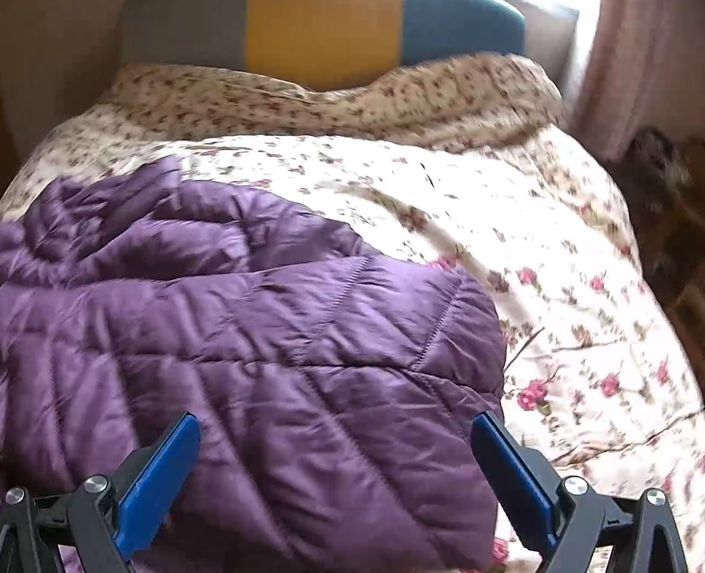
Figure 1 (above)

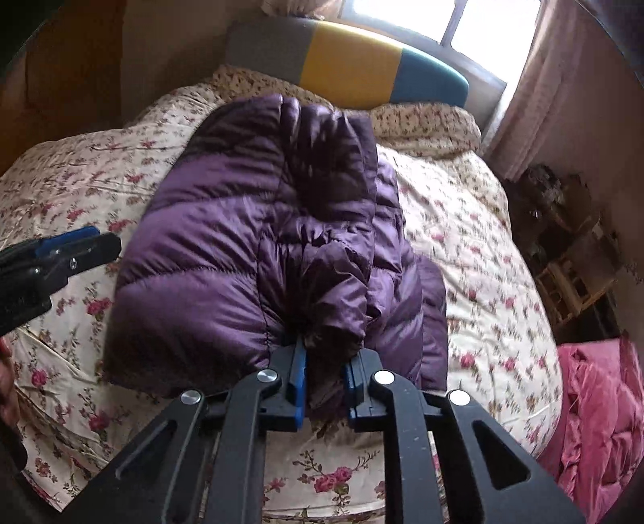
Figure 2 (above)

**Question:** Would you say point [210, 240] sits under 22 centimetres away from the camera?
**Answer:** yes

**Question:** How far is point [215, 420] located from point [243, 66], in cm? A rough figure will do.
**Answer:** 117

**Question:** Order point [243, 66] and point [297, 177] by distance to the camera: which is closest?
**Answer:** point [297, 177]

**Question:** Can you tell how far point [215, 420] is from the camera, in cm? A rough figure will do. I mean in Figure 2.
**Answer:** 6

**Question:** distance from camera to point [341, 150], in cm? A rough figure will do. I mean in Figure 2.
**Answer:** 17

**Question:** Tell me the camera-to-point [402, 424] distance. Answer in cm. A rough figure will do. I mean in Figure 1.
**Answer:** 12

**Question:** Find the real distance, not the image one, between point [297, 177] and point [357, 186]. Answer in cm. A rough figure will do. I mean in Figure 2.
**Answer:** 4

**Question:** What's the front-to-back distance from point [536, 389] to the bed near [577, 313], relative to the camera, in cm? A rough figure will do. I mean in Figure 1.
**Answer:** 6

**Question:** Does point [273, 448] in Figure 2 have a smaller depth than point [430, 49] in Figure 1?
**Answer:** yes

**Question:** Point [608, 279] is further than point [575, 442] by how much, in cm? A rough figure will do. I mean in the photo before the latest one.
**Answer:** 12

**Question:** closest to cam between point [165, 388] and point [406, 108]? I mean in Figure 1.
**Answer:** point [165, 388]

